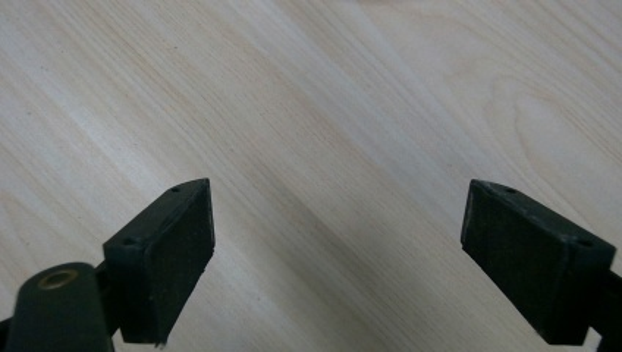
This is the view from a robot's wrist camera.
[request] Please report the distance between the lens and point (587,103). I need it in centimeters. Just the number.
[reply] 14.5
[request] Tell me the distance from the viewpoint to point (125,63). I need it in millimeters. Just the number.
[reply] 142
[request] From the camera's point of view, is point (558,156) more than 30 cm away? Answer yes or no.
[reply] no
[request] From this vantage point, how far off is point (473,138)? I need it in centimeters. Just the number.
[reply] 14.2
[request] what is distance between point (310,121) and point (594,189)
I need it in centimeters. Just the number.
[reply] 13.0
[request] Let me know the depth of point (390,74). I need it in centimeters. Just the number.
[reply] 14.4
